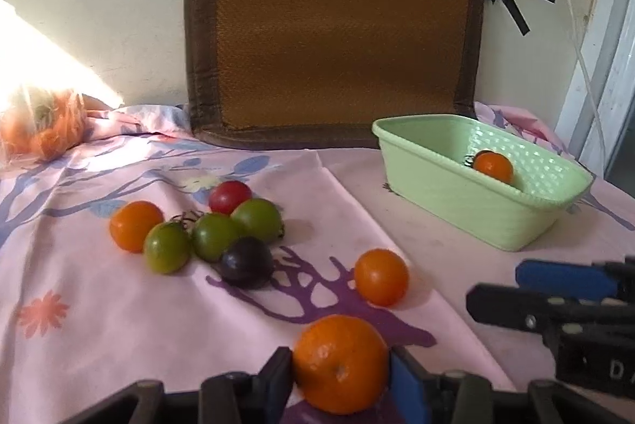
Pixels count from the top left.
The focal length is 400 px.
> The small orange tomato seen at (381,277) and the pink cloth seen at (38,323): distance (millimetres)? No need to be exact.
183 mm.
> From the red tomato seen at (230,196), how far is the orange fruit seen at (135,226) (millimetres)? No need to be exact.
65 mm.
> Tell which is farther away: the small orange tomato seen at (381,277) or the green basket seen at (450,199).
The green basket.
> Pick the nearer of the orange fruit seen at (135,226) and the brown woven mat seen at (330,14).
The orange fruit.
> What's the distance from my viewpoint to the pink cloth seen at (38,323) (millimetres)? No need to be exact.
159 mm.
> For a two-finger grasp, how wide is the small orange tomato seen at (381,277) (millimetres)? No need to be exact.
30 mm.
